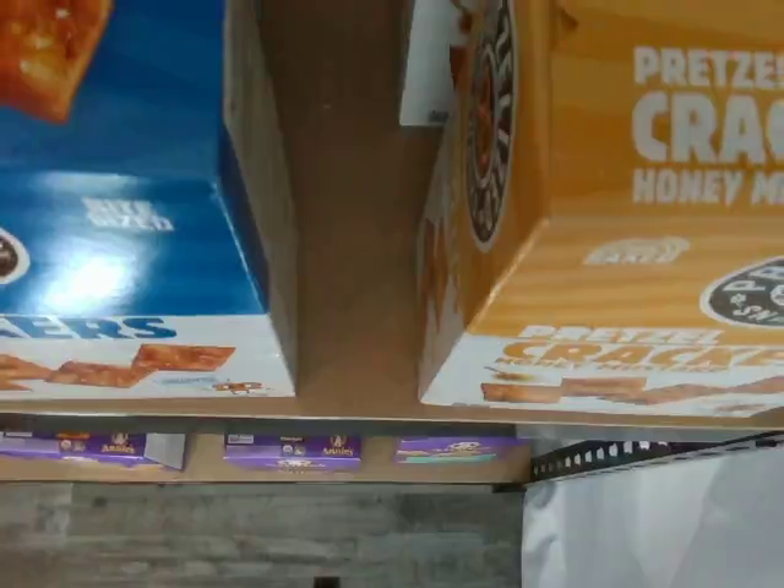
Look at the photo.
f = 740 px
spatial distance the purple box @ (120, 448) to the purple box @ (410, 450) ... 301 mm.
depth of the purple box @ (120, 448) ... 736 mm.
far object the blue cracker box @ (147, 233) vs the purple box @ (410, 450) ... The purple box.
